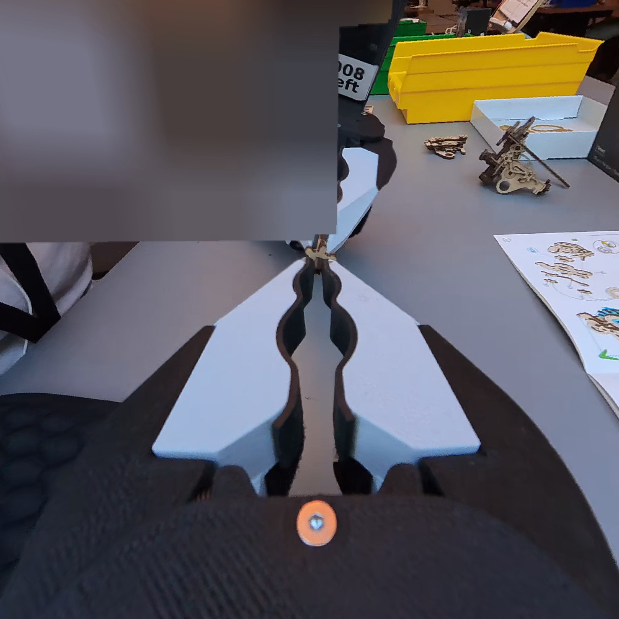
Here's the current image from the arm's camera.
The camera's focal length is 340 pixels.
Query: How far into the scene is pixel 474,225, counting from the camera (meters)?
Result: 0.315 m
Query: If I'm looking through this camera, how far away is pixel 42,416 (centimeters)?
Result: 18.5 cm
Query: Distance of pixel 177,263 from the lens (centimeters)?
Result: 31.3 cm
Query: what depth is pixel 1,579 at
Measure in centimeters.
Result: 13.7 cm
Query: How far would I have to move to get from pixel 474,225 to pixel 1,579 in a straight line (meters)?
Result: 0.374 m
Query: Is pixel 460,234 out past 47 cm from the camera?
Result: no
